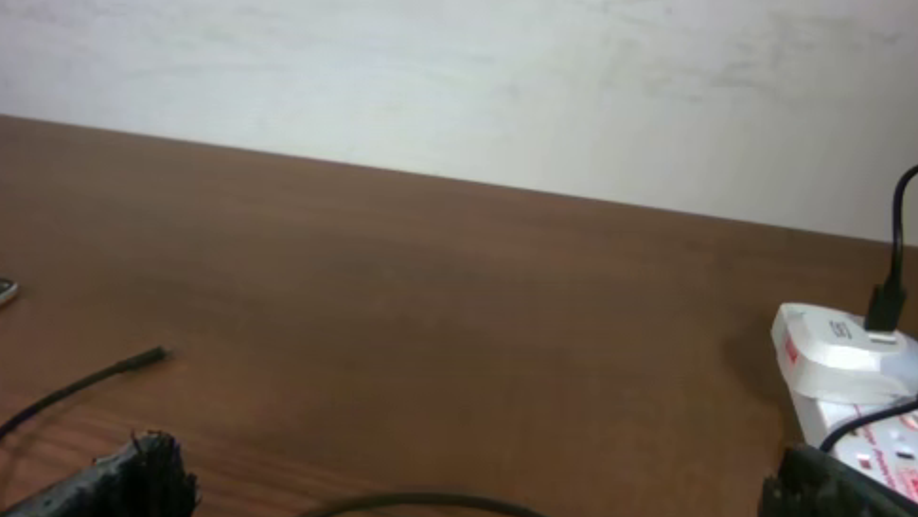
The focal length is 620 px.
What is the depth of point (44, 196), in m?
0.544
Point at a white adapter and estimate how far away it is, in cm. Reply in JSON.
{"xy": [850, 366], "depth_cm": 32.6}
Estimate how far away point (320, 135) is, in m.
0.653
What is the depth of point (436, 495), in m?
0.296
